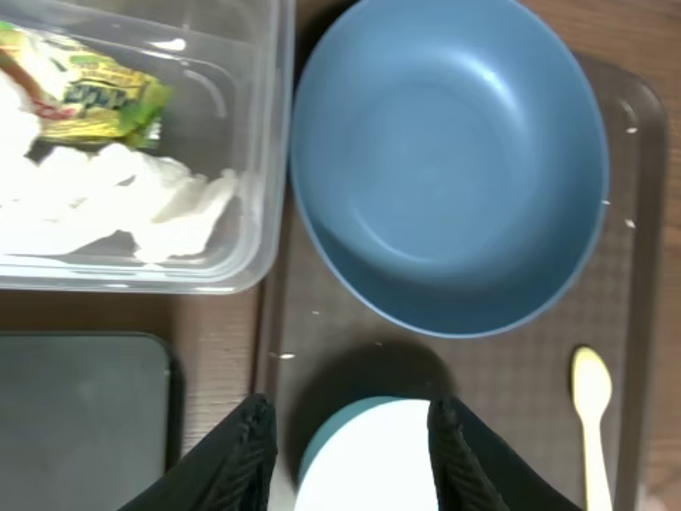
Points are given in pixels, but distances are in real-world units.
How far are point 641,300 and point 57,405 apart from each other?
40.3 cm

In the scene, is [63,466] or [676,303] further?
[676,303]

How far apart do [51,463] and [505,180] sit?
1.042 feet

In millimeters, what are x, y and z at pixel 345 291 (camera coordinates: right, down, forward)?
(3, 22, 287)

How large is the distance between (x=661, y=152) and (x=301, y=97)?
0.297 metres

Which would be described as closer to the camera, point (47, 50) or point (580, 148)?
point (47, 50)

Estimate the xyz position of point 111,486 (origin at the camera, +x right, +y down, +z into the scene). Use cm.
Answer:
(-12.3, 12.4, 24.8)

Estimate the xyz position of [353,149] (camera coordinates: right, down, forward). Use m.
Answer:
(0.008, -0.065, 0.286)

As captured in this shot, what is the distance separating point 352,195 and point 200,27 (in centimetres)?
12.6

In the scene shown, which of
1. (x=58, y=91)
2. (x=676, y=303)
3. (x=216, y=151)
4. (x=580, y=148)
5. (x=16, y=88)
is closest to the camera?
(x=16, y=88)

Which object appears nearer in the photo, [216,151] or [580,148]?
[216,151]

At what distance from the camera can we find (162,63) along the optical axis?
0.252 meters

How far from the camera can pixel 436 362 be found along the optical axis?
30.6cm

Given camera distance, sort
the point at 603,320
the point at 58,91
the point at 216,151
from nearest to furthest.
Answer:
the point at 58,91 < the point at 216,151 < the point at 603,320

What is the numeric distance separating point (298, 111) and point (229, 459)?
7.85 inches

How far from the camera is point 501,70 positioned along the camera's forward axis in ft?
0.982

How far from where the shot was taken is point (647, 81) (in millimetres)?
367

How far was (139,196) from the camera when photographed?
0.216 metres

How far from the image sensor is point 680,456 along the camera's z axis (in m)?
0.377

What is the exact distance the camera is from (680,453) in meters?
0.377

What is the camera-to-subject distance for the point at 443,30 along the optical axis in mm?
282

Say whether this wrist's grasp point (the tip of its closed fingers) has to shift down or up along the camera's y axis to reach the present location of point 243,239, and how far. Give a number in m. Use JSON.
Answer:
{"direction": "up", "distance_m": 0.043}

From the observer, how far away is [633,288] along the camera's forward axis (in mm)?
356

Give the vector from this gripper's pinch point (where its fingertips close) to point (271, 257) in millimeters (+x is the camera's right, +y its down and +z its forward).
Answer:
(-41, -33, 174)

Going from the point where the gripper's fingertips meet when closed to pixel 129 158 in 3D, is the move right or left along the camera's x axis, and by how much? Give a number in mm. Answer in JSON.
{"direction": "left", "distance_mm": 96}

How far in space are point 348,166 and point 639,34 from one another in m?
0.279

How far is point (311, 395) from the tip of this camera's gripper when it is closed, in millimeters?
193
